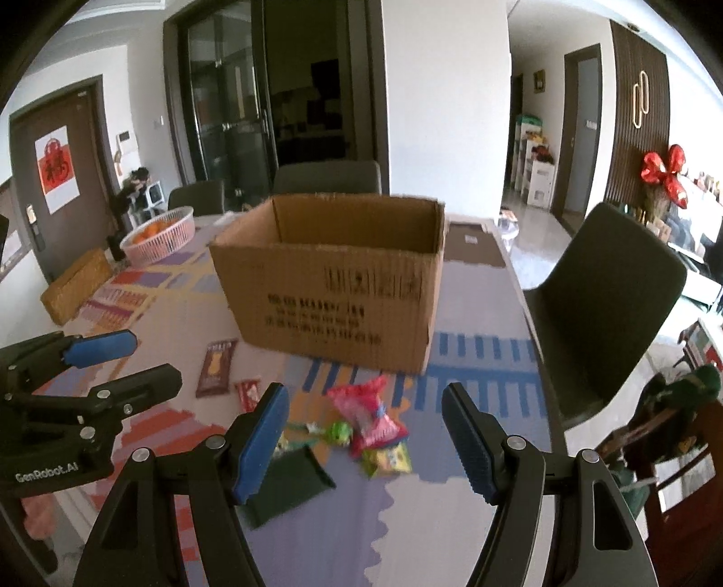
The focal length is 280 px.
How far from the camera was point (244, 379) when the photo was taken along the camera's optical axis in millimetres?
308

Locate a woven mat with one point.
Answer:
[75, 284]

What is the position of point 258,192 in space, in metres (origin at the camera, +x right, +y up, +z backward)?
(-0.752, 0.830, -1.728)

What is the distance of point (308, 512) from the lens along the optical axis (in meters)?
0.193

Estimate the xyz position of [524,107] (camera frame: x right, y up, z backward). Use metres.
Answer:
(2.482, 3.176, -2.944)

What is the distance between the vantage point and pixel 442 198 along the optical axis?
134.7cm

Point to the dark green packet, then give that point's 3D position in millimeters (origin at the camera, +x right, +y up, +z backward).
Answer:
(284, 483), at (-72, -153, -205)

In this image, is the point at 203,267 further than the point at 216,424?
Yes

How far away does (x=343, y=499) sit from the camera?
0.202 meters

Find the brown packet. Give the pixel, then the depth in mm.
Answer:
(217, 367), 312 mm

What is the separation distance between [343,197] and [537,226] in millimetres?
2875

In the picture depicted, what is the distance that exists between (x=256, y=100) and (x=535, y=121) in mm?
3530

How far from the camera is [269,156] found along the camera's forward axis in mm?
1492

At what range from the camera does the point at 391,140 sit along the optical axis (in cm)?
120.5

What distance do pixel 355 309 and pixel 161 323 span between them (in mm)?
382

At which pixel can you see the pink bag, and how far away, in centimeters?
[368,417], 23.6 centimeters

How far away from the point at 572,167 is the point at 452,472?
145.19 inches

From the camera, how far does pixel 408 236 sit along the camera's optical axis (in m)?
0.345

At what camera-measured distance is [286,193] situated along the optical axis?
33.06 inches

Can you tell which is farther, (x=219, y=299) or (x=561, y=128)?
(x=561, y=128)

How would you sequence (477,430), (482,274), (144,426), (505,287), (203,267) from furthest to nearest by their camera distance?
(203,267)
(482,274)
(505,287)
(144,426)
(477,430)
